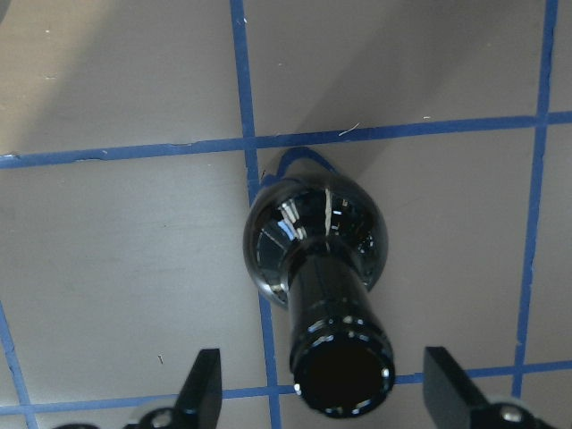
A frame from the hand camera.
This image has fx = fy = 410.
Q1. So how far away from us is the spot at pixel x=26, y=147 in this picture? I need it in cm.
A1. 33.3 centimeters

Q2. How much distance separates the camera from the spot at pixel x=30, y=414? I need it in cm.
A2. 40.2 centimeters

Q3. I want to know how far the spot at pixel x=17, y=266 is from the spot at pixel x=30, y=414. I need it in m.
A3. 0.156 meters

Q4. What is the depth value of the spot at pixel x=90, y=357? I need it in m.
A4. 0.386 meters

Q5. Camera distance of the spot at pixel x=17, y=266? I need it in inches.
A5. 14.2 inches

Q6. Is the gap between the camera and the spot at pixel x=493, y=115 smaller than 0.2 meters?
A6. nope

